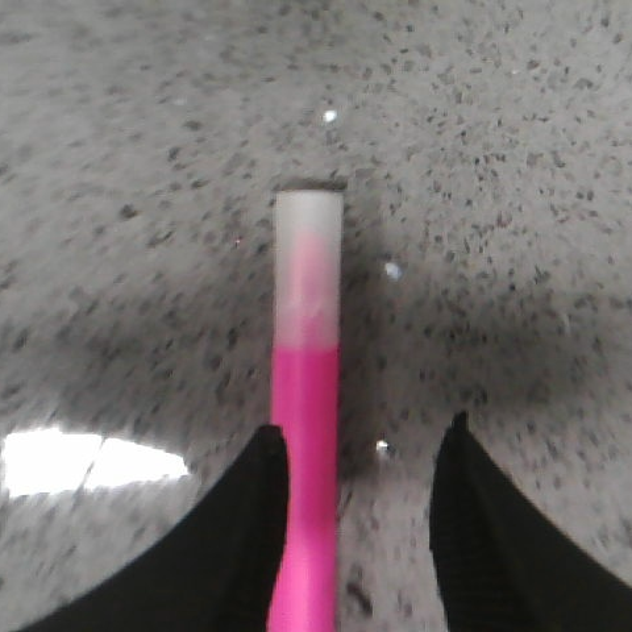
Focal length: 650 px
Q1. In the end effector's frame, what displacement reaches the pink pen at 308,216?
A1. Left 1.2 centimetres, up 3.6 centimetres and forward 4.6 centimetres.

